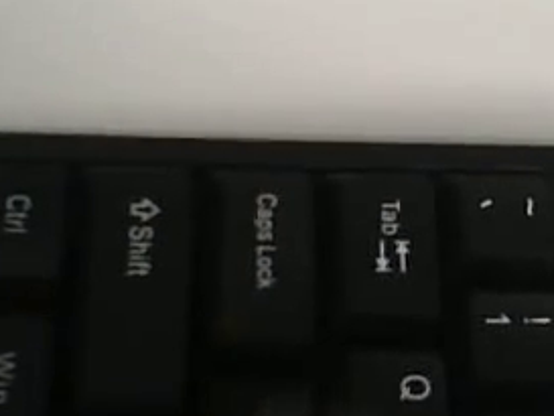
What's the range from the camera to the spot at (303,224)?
15.2 centimeters
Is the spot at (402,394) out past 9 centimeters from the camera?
yes
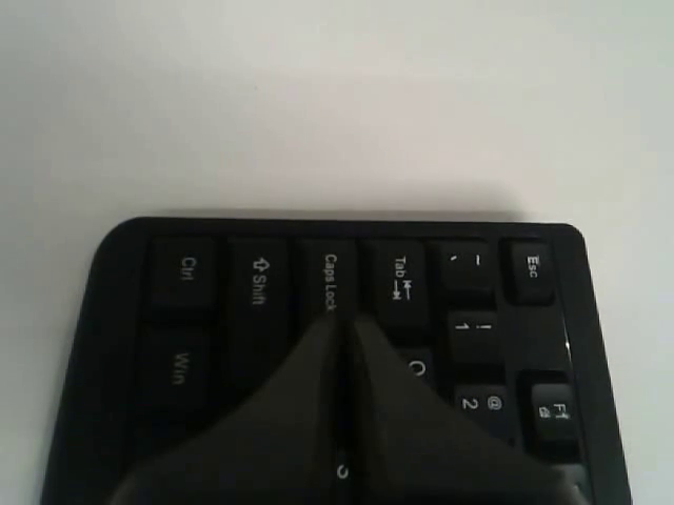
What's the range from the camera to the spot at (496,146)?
17.9 centimeters
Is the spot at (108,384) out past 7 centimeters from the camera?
yes
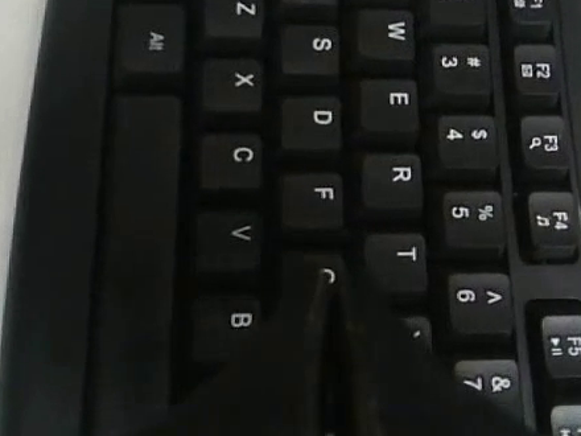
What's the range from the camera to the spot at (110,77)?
15.8 centimeters
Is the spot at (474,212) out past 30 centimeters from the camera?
no
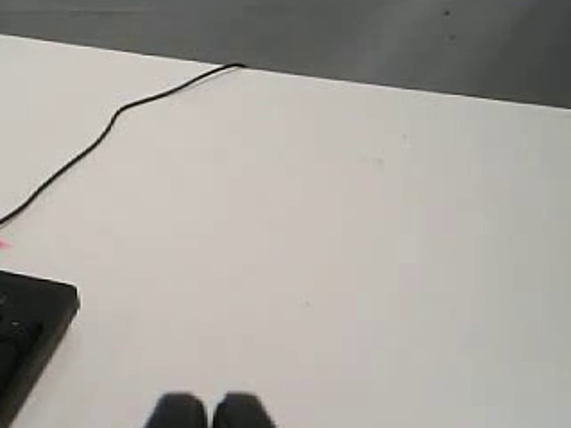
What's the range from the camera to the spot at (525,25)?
120.6 centimeters
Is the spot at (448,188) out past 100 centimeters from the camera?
no
